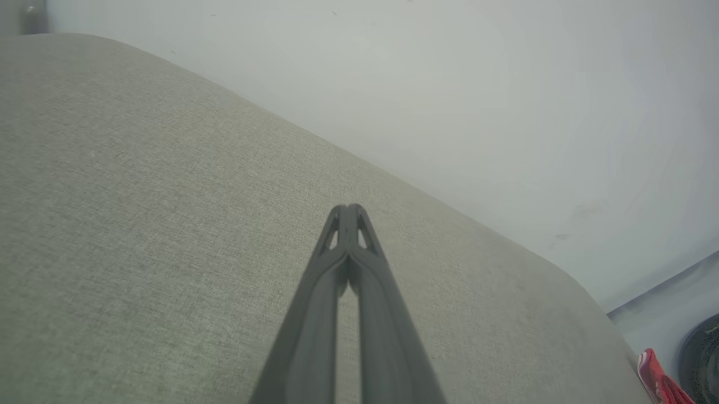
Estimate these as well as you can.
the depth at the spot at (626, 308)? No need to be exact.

96 cm.

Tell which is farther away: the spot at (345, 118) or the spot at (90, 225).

It's the spot at (345, 118).

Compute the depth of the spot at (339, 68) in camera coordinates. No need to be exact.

Maybe 58 cm.

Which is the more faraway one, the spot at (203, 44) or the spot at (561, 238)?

That would be the spot at (561, 238).

